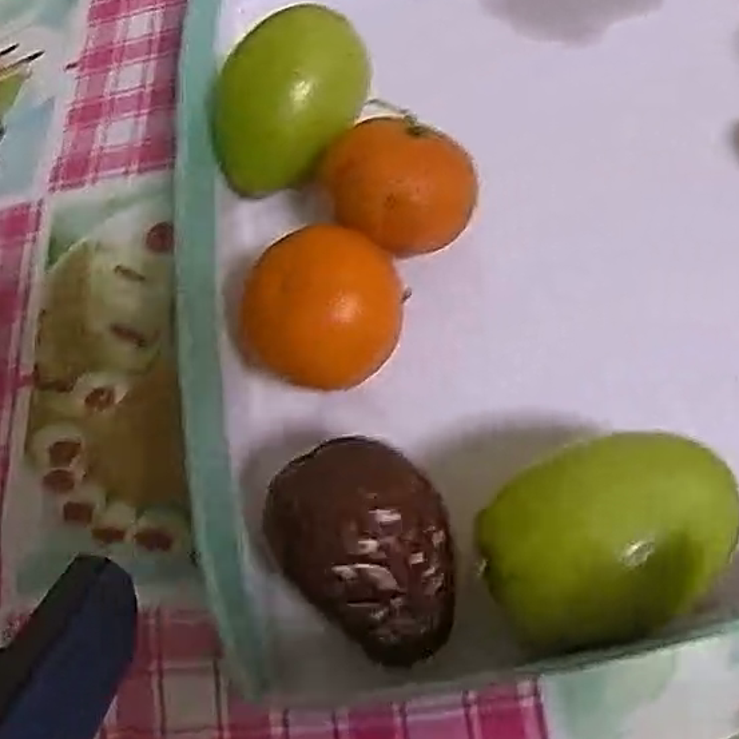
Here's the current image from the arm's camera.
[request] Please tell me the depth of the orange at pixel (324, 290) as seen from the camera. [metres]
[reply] About 0.166 metres.
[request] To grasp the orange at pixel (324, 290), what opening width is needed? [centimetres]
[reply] About 3.4 centimetres.
